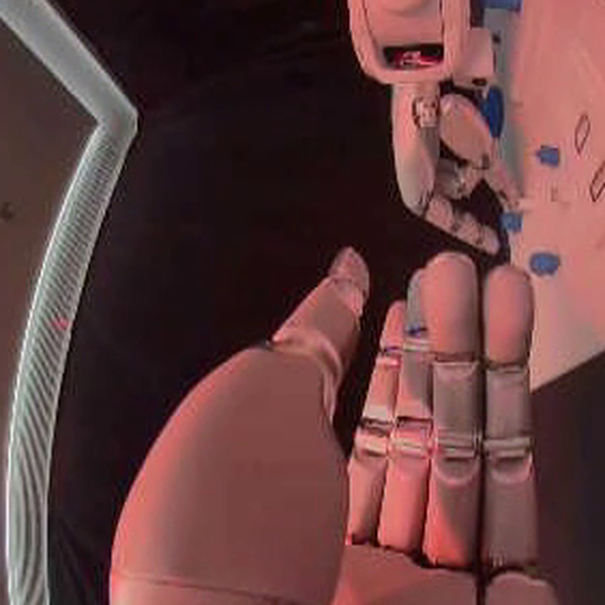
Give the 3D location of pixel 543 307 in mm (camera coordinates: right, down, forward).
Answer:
(240, -7, 236)

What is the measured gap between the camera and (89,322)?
1.105 m

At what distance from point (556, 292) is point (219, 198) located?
2.867 ft

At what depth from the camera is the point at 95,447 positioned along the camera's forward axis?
0.928 metres

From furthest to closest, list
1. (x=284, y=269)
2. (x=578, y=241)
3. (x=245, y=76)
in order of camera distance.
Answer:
(x=245, y=76), (x=284, y=269), (x=578, y=241)

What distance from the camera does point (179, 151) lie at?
106.7 centimetres

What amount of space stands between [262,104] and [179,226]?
425 millimetres

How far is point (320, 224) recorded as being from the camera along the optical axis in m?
0.731

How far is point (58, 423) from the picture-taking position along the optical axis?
1.084 meters

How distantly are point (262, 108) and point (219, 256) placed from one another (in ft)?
1.418

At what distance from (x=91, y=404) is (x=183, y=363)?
1.848 ft

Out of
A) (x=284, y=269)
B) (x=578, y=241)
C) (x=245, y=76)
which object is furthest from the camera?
(x=245, y=76)

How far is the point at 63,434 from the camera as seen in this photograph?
105.2 centimetres

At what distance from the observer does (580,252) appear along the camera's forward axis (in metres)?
0.173

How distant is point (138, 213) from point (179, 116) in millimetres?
369

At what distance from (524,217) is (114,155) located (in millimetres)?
1675

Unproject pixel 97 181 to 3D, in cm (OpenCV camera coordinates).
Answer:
(-101.7, -52.8, 126.7)

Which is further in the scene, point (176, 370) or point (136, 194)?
point (136, 194)

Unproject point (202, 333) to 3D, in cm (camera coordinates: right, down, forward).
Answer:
(-27.9, 6.3, 80.1)

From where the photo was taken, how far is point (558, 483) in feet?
0.598

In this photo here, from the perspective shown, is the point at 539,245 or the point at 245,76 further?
the point at 245,76

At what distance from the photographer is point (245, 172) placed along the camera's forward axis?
877 mm

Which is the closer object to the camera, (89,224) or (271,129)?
(271,129)
